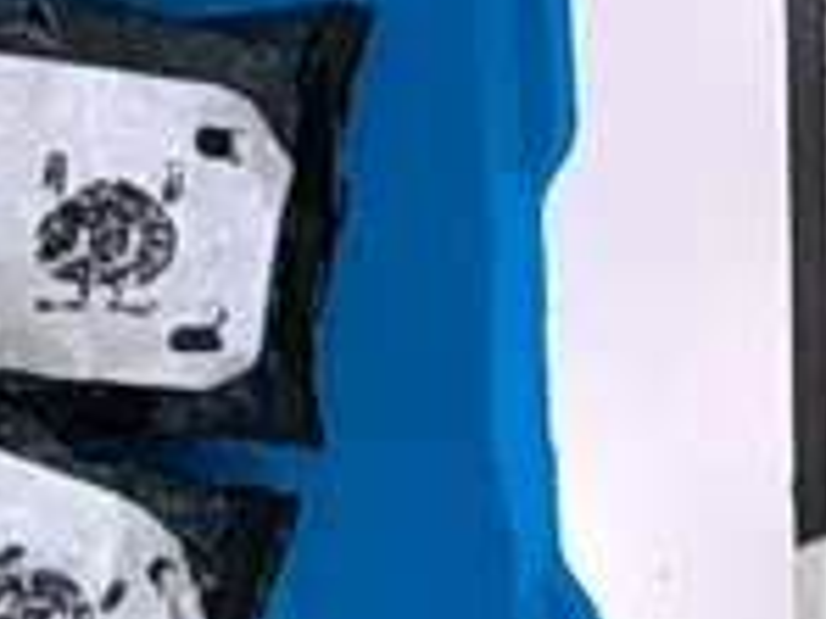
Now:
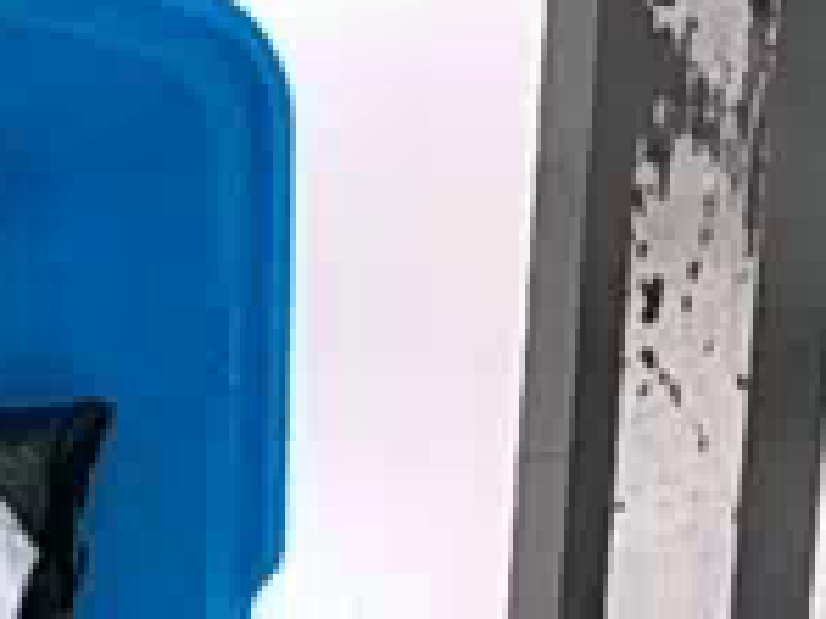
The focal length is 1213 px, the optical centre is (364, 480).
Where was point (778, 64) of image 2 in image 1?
out of view
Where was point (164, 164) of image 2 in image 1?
out of view
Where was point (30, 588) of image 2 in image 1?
[287, 222]
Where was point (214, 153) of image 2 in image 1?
out of view
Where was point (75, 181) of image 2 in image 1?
out of view
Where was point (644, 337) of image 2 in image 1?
out of view
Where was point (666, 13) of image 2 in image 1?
out of view
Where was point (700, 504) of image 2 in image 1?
out of view
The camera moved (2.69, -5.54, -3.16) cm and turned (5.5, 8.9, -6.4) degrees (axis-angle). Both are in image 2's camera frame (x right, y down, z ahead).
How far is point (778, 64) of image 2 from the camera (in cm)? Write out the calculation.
Match in image 1: out of view, so can't triangulate
Estimated depth ≈ 204.4 cm
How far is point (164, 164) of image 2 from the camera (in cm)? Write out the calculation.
Match in image 1: out of view, so can't triangulate
Estimated depth ≈ 25.1 cm
